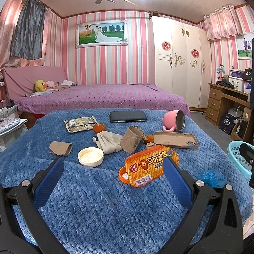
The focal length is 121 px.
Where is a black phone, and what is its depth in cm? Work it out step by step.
Location: (128, 116)
Endpoints: (109, 117), (146, 115)
Apparent size = sqrt((146 - 109)^2 + (117 - 115)^2) = 37 px
Real size: about 15.6 cm
Depth = focal length * real size / apparent size = 121 * 15.6 / 37 = 51.0 cm
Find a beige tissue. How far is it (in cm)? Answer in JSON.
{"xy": [108, 142], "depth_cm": 31.6}
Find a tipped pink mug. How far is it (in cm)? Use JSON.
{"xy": [175, 120], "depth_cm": 37.4}
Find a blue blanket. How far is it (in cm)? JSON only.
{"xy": [93, 195], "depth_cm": 18.7}
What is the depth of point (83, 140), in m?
0.370
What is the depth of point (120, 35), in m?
2.440
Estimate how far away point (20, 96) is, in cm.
137.5
